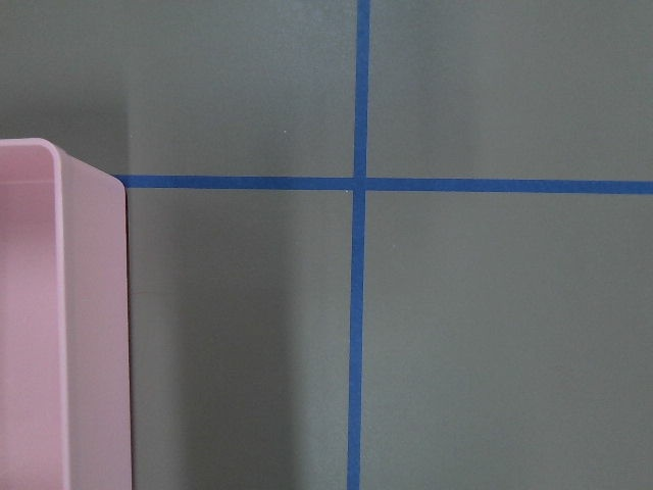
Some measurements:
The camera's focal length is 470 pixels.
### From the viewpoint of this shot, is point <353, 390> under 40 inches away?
yes

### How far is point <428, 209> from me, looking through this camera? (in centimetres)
It's about 37.3 centimetres away.

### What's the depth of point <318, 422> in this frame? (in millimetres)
It's roughly 378 millimetres from the lens.

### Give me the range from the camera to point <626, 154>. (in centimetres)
Looks like 36.6 centimetres.

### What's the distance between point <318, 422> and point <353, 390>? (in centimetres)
I get 3.8 centimetres.

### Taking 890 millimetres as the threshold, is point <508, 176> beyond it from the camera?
no

